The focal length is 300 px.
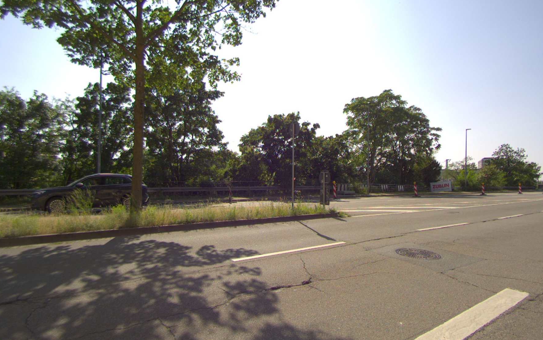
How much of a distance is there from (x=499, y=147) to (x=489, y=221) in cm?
7818

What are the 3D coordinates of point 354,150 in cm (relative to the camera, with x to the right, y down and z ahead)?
(1347, -301, 4915)

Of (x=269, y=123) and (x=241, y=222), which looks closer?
(x=241, y=222)

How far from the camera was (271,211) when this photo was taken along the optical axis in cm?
960

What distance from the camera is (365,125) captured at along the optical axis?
4302 centimetres

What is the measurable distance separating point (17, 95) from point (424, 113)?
4753cm

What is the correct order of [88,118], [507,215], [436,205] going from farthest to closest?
[88,118] → [436,205] → [507,215]

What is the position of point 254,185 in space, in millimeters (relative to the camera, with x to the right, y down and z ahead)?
(-1504, 1274, 26417)

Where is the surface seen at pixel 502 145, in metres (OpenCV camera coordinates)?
(53.60, -5.50, 70.47)

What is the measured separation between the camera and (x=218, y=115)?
26125 mm

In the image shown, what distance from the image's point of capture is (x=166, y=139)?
2339 centimetres

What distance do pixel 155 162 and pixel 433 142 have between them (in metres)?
39.3

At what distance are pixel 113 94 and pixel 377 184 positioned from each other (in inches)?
1265

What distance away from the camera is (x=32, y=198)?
1669cm

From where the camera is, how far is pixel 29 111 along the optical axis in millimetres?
17749

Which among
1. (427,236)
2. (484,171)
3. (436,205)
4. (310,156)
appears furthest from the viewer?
(484,171)

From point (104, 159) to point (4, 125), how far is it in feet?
18.9

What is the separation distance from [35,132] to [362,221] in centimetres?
2033

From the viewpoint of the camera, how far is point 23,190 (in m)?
16.9

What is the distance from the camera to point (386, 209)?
1254 centimetres

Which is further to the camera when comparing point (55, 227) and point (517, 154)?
point (517, 154)

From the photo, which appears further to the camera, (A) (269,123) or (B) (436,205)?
(A) (269,123)

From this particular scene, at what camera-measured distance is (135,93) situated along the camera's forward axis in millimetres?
8113
